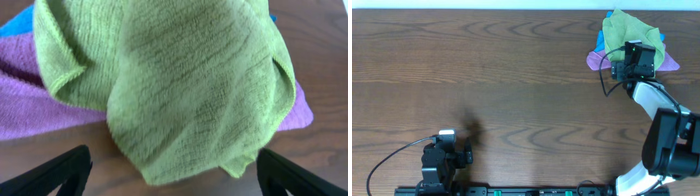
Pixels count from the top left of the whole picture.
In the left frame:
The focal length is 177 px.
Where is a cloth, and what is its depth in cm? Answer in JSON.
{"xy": [190, 81], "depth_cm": 11.1}
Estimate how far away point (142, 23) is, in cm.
10.4
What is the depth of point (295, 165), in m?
0.071
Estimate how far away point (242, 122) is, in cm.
12.6
